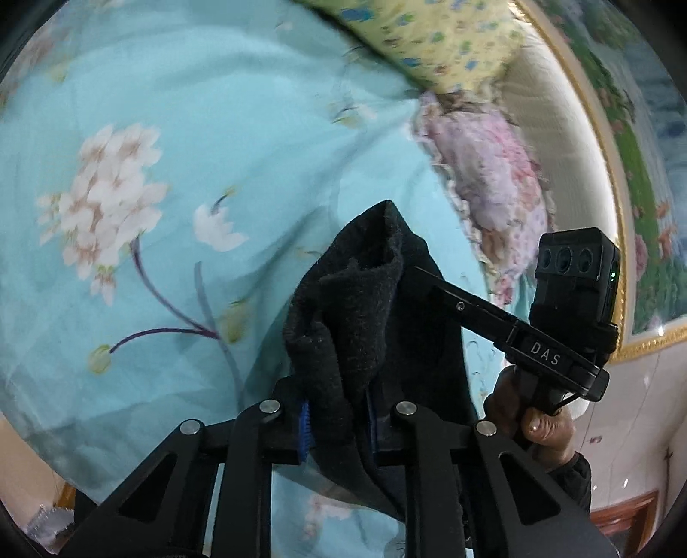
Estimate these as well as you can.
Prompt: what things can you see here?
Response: there's a bed with a blue floral sheet, a yellow patterned pillow, a pink floral pillow, a piece of dark cloth, a headboard with gold trim, and a hand holding a black gripper marked das.

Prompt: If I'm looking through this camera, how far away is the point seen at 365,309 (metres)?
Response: 0.090

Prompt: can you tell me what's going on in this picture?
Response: a black gripper is holding up a piece of dark cloth over a bed with a blue floral sheet, while a hand holds another black gripper reaching for the same cloth.

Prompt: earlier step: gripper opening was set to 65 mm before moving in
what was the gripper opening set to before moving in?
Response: it was set to 65 mm.

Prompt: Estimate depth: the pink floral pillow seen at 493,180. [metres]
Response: 0.384

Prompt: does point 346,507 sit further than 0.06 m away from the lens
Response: yep

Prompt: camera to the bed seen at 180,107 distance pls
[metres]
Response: 0.088

